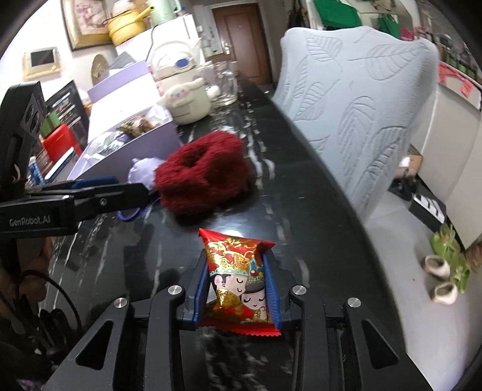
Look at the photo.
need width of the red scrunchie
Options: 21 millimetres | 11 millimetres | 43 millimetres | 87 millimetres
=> 87 millimetres
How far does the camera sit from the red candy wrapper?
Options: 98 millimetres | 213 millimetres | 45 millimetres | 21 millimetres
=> 98 millimetres
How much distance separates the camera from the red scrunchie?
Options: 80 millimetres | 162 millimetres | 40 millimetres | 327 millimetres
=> 162 millimetres
